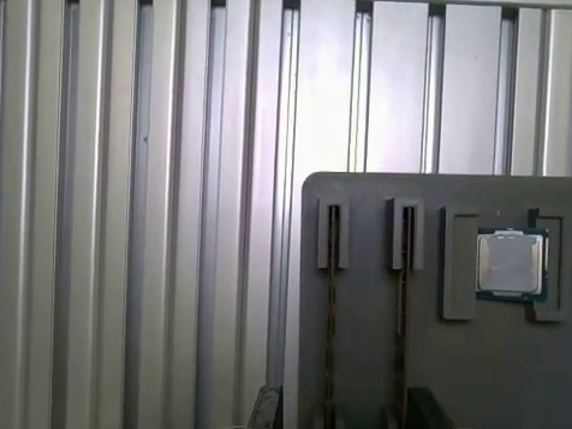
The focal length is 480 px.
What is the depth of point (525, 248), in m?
0.237
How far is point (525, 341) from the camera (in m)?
0.248
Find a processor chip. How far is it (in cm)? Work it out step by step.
Position in the image: (510, 254)
Edge pixels: (511, 299), (512, 229)
Size in pixels = sqrt((512 - 511)^2 + (299 - 229)^2) = 70 px
Physical size ≈ 3.5 cm
Depth = focal length * physical size / size in pixels = 480 * 3.5 / 70 = 24.0 cm
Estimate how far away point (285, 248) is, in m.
0.255
